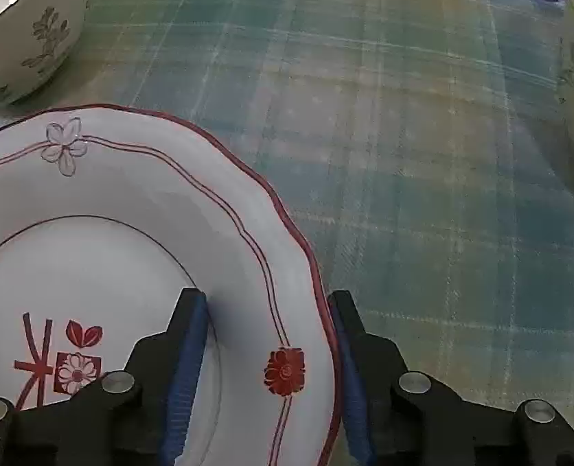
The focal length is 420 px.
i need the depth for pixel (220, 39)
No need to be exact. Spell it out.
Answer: eighteen centimetres
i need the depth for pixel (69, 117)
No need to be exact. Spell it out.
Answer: thirteen centimetres
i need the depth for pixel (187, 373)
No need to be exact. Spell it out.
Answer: nine centimetres
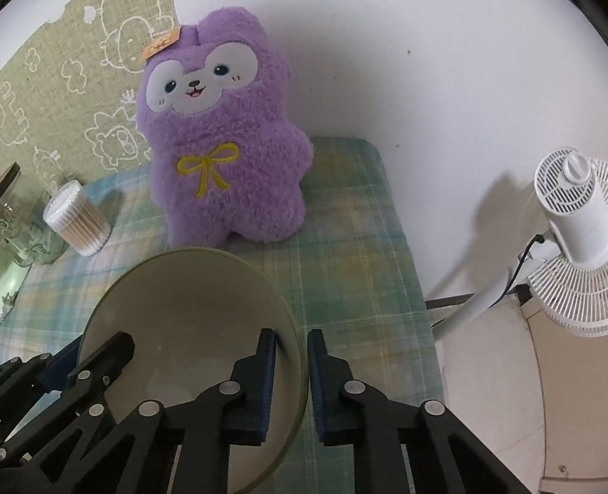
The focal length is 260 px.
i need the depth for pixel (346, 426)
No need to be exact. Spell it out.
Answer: six centimetres
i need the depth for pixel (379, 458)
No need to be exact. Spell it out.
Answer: five centimetres
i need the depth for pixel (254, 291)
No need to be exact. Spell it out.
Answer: thirteen centimetres
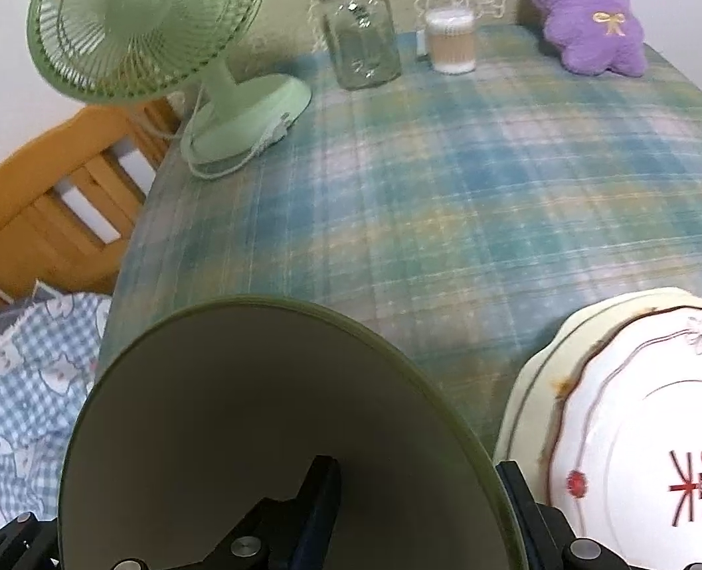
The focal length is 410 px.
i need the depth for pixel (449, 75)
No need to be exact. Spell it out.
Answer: forty-three centimetres
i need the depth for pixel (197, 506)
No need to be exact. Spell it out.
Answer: eleven centimetres
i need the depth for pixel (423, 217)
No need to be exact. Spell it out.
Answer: thirty centimetres
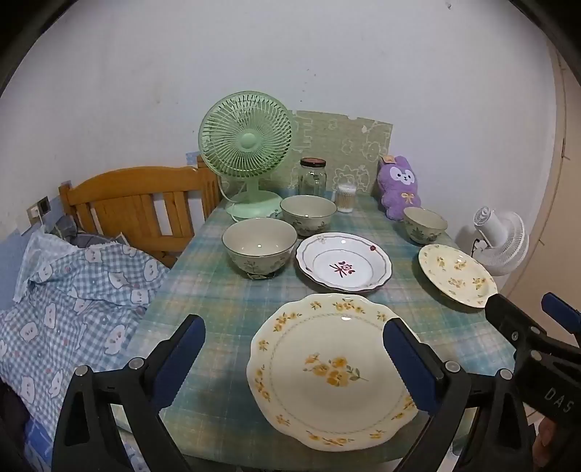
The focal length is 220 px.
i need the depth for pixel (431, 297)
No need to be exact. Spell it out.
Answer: thirty-five centimetres
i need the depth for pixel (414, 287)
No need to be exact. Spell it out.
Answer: thirty-eight centimetres
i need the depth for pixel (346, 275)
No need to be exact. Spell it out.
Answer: forty centimetres
